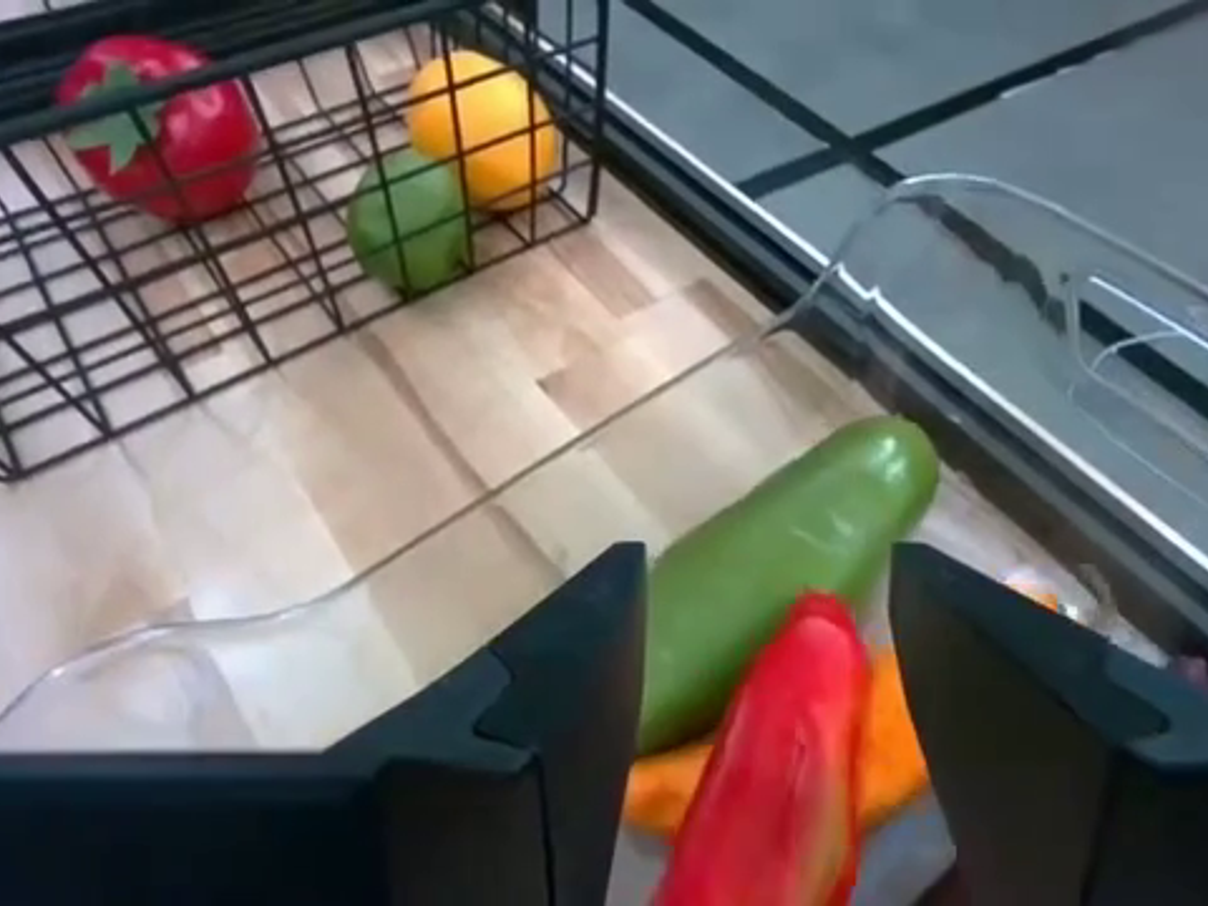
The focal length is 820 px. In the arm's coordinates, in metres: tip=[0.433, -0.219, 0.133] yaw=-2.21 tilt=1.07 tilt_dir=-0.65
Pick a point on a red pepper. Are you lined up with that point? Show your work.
Red pepper: at (776, 753)
Spot straight below the gripper: (754, 790)
Gap right in the picture ≈ 0.006 m
Gap up in the picture ≈ 0.007 m
Picture right, in the arm's axes = (cos(yaw), sin(yaw)) = (cos(-2.21), sin(-2.21)) = (-0.597, -0.803)
Picture up, in the arm's axes = (-sin(yaw), cos(yaw)) = (0.803, -0.597)
Move = gap right × picture right + gap up × picture up = 0.006 × (-0.597, -0.803) + 0.007 × (0.803, -0.597) = (0.002, -0.009) m
Target = tip + move = (0.433, -0.219) + (0.002, -0.009) = (0.435, -0.228) m
Length of the move = √(0.002² + (-0.009)²) = 0.009 m
Lined up (within 0.02 m)? 0.009 < 0.02, so yes
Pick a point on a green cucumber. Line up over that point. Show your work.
Green cucumber: at (776, 567)
Spot straight below the gripper: (754, 790)
Gap right in the picture ≈ 0.008 m
Gap up in the picture ≈ 0.057 m
Picture right, in the arm's axes = (cos(yaw), sin(yaw)) = (cos(-2.21), sin(-2.21)) = (-0.597, -0.803)
Picture up, in the arm's axes = (-sin(yaw), cos(yaw)) = (0.803, -0.597)
Move = gap right × picture right + gap up × picture up = 0.008 × (-0.597, -0.803) + 0.057 × (0.803, -0.597) = (0.041, -0.040) m
Target = tip + move = (0.433, -0.219) + (0.041, -0.040) = (0.474, -0.259) m
Length of the move = √(0.041² + (-0.040)²) = 0.057 m
Lined up before the move (within 0.02 m)? 0.057 ≥ 0.02, so no
